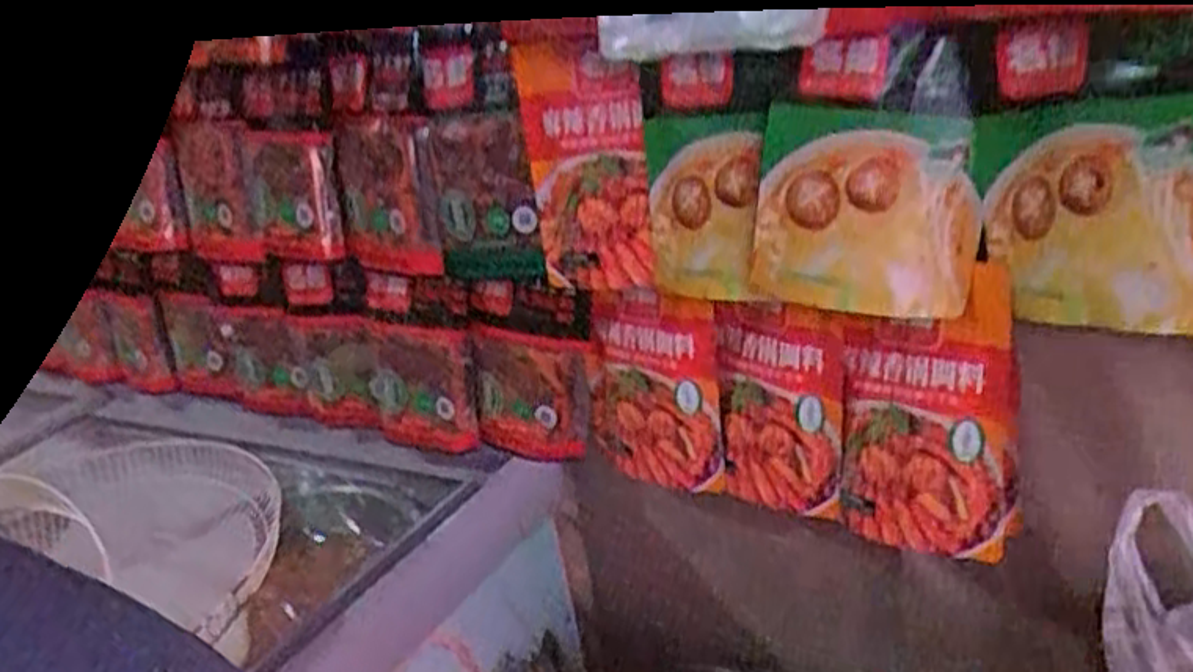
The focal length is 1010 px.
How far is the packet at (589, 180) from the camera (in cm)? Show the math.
Opposite edges: (571, 40), (595, 289)
Actual span ≈ 25.8 cm
Span in the image = √((595 - 571)² + (289 - 40)²) = 250 px
Distance = focal length × actual span / span in the image = 1010 × 25.8 / 250 = 104.2 cm
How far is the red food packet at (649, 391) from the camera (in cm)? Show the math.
Opposite edges: (651, 290), (662, 486)
Actual span ≈ 21.4 cm
Span in the image = √((662 - 651)² + (486 - 290)²) = 196 px
Distance = focal length × actual span / span in the image = 1010 × 21.4 / 196 = 110.3 cm
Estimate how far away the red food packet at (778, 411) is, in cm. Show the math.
Opposite edges: (778, 304), (778, 509)
Actual span ≈ 20.8 cm
Span in the image = 509 - 304 = 205 px
Distance = focal length × actual span / span in the image = 1010 × 20.8 / 205 = 102.5 cm
